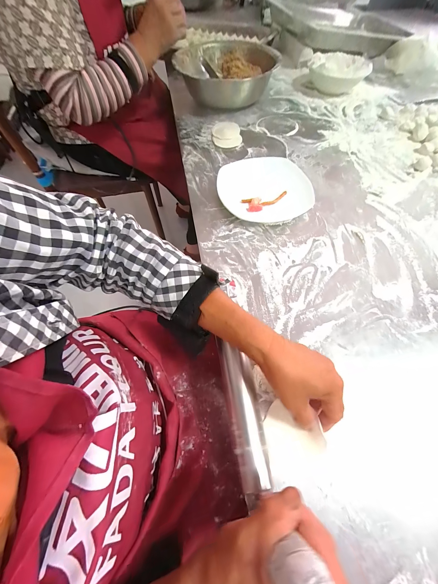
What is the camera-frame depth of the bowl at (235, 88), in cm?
64.8
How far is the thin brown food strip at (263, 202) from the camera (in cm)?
42.4
